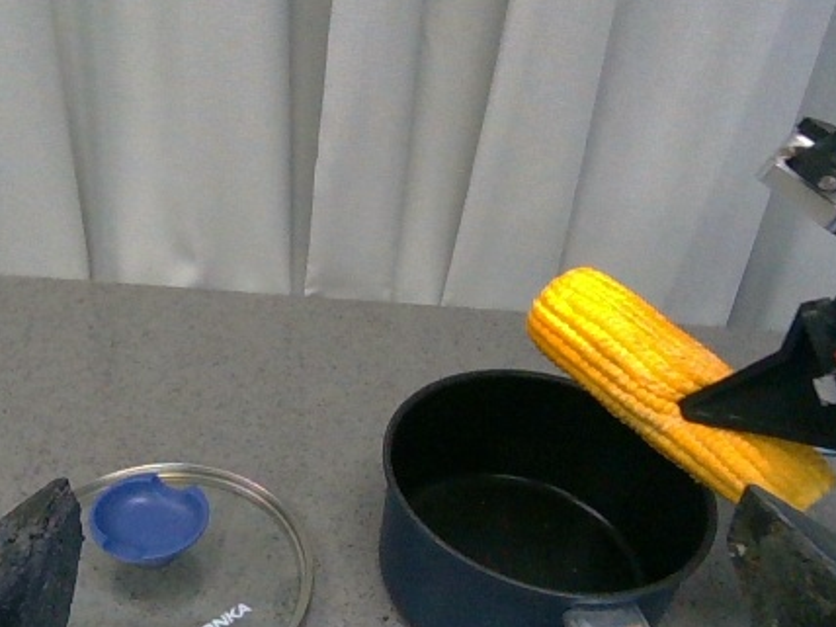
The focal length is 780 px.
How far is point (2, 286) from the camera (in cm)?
69.7
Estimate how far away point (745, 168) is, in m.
0.638
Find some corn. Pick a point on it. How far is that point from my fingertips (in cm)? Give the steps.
Where the fingertips would meet: at (406, 507), depth ~ 10.2 cm
Corn: at (616, 344), depth ~ 35.2 cm
Forward = object depth - fingertip depth = 35.2 - 10.2 = 25.0 cm
Right of the fingertips ~ 12.0 cm
Down from the fingertips ~ -2.8 cm
Total distance = sqrt(forward**2 + right**2 + down**2) = sqrt(25.0**2 + 12.0**2 + (-2.8)**2) = 27.9 cm
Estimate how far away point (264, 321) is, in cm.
67.4
